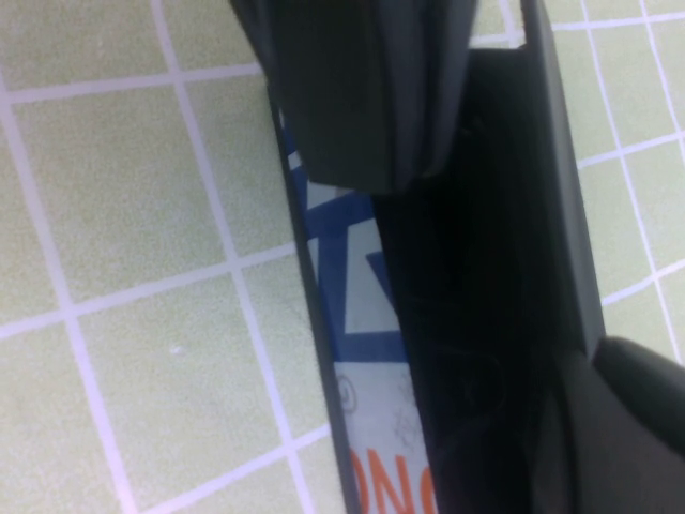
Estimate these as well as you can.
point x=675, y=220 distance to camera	25 centimetres
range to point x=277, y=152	18 centimetres
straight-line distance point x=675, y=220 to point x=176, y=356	20 centimetres
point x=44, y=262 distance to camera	15 centimetres
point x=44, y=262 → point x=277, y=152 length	7 centimetres
